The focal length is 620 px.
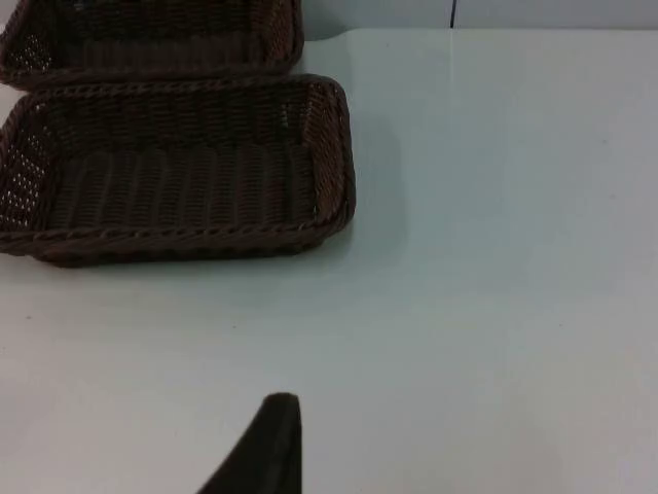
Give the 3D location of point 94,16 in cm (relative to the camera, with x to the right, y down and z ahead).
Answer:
(-25.7, -27.3, 69.6)

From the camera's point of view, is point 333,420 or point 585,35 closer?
point 333,420

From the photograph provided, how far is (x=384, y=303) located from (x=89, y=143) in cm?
31.6

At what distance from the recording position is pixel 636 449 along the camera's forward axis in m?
0.393

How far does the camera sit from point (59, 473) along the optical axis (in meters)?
0.399

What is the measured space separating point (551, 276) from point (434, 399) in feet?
0.474

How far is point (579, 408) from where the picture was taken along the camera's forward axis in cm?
41.2

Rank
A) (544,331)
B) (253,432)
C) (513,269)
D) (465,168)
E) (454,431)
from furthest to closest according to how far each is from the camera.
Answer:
(465,168)
(513,269)
(544,331)
(454,431)
(253,432)

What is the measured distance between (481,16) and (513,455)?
51.2cm

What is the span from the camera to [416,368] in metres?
0.436

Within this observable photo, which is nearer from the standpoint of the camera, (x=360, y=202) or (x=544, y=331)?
(x=544, y=331)

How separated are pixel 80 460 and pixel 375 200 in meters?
0.305

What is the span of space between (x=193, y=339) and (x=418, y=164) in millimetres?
260

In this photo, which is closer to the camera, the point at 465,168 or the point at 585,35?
the point at 465,168

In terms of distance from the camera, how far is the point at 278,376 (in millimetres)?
437

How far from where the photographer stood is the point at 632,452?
1.285ft

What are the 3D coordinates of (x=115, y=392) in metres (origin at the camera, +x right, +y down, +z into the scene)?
(-0.146, 0.088, 0.435)

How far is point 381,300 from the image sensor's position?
0.476 m

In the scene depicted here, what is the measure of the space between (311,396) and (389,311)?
90 millimetres

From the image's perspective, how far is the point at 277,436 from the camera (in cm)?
9.6

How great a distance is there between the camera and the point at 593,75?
2.139 ft

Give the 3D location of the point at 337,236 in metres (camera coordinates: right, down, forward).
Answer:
(0.008, -0.024, 0.521)

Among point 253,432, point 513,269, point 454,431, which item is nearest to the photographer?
point 253,432
